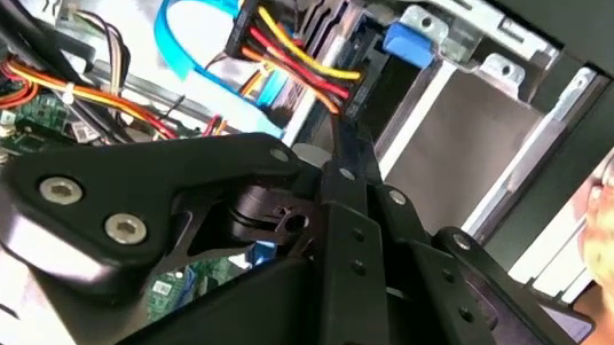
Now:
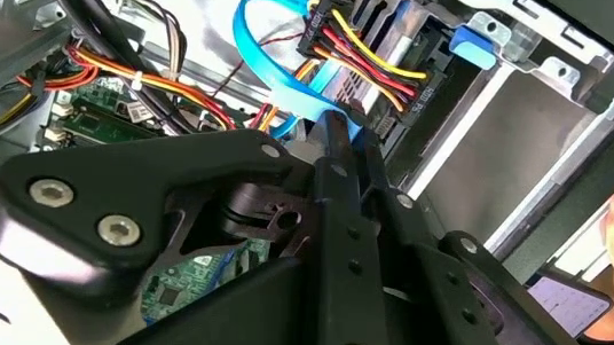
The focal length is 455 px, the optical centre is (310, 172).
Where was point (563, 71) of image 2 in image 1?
[506, 70]
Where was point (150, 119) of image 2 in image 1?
[97, 139]
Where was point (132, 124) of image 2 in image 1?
[77, 144]
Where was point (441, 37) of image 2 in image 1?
[375, 35]
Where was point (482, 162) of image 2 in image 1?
[442, 175]
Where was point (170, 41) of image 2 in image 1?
[111, 54]
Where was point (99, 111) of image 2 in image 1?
[44, 132]
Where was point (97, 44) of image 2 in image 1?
[25, 55]
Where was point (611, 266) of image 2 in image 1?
[594, 283]
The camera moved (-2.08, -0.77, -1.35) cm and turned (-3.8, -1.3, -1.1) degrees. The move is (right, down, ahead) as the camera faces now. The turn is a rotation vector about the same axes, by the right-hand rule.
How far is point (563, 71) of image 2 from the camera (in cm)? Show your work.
Match in image 1: (506, 70)
Lens distortion: small
With the camera's turn undone = (506, 70) rotated by (3.8, 1.3, 1.1) degrees = (524, 41)
Parallax in x = 524 - 563 = -39 px
Pixels from centre = 524 - 310 = 214 px
Depth = (focal length * move right - pixels from centre * move ahead) / parallax = (455 * (-2.08) - 214 * (-1.35)) / (-39) = (-946.4 - (-288.9)) / (-39) = -657.5 / (-39) = 16.9 cm
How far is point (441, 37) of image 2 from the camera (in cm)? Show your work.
Match in image 1: (375, 35)
Lens distortion: small
With the camera's turn undone = (375, 35) rotated by (3.8, 1.3, 1.1) degrees = (390, 2)
Parallax in x = 390 - 441 = -51 px
Pixels from centre = 390 - 310 = 80 px
Depth = (focal length * move right - pixels from centre * move ahead) / parallax = (455 * (-2.08) - 80 * (-1.35)) / (-51) = (-946.4 - (-108)) / (-51) = -838.4 / (-51) = 16.4 cm
